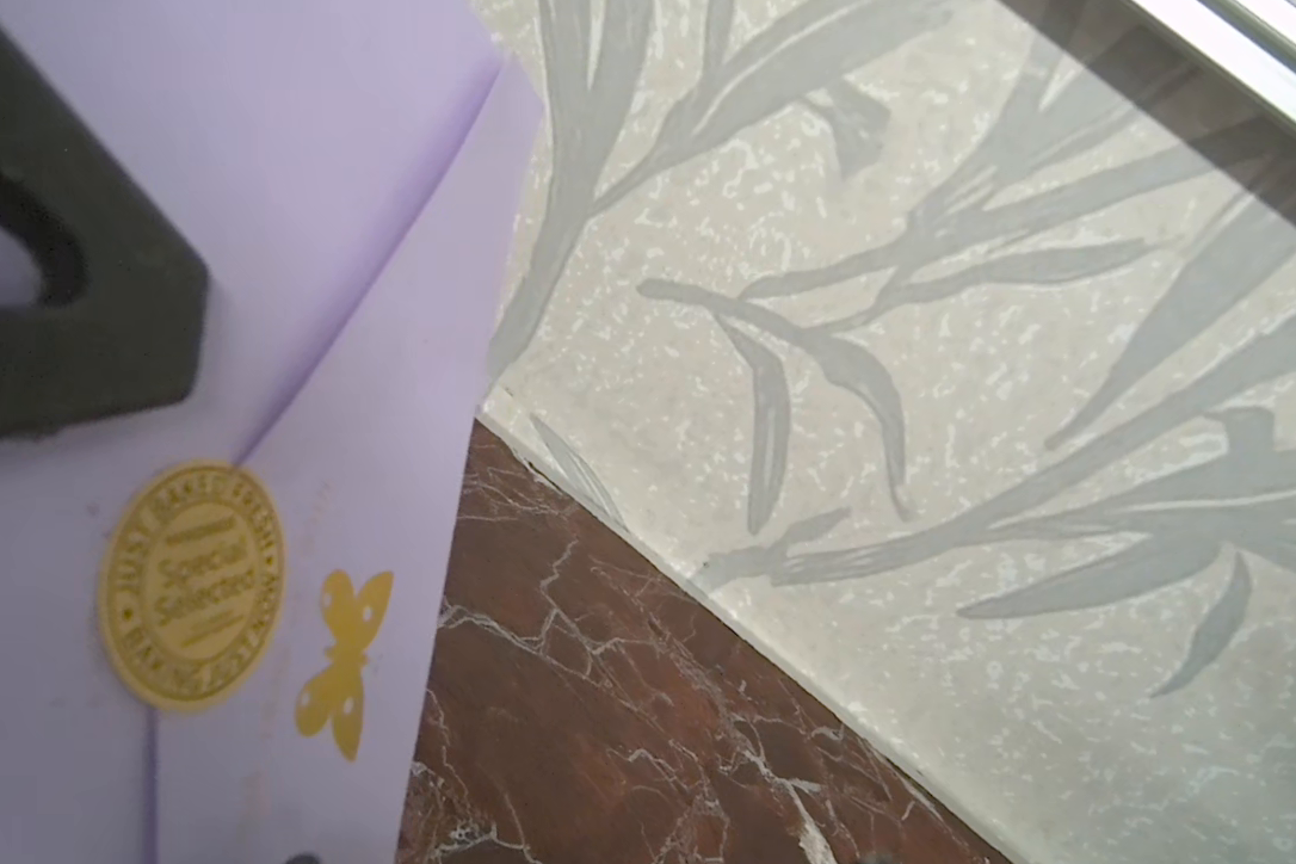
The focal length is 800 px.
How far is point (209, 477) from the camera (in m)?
0.092
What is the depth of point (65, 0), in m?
0.081
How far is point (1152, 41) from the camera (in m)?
0.384
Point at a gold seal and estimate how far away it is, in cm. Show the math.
Position in the image: (190, 580)
Opposite edges: (99, 587), (284, 587)
Span in pixels = 284 − 99 = 185 px
True span ≈ 2.2 cm
Depth = focal length × true span ÷ span in pixels = 800 × 2.2 ÷ 185 = 9.5 cm
